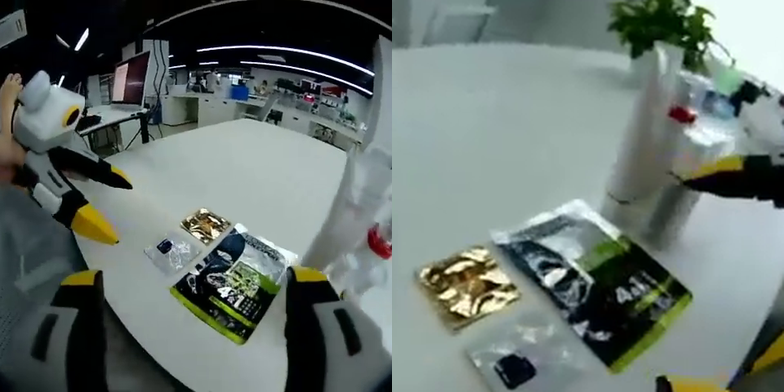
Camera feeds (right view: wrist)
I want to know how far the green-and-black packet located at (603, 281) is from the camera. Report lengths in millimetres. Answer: Around 268 millimetres.
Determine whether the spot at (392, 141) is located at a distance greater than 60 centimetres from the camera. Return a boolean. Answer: False
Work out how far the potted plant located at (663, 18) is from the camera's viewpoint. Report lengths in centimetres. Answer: About 90.6 centimetres from the camera.
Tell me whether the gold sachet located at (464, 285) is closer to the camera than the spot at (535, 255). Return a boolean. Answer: True
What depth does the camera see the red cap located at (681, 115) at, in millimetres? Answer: About 311 millimetres.
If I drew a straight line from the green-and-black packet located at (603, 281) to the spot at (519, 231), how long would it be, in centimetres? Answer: ~8.9 centimetres
